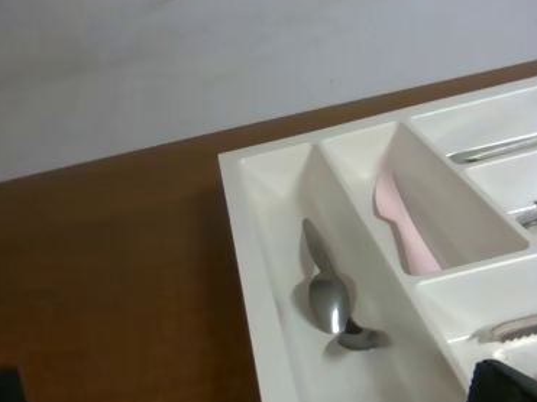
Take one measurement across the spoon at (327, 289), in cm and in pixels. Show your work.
True size ≈ 2.8 cm
Endpoints: (308, 301), (342, 282)
Size in pixels = √((342 - 308)² + (301 - 282)²) = 39 px
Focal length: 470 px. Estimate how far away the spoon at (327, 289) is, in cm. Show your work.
Depth = focal length · true size / size in pixels = 470 · 2.8 / 39 = 33.7 cm
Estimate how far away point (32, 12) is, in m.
0.527
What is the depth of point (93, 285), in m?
0.406
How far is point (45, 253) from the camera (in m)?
0.463
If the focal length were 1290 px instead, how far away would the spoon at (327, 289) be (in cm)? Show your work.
Depth = focal length · true size / size in pixels = 1290 · 2.8 / 39 = 92.6 cm
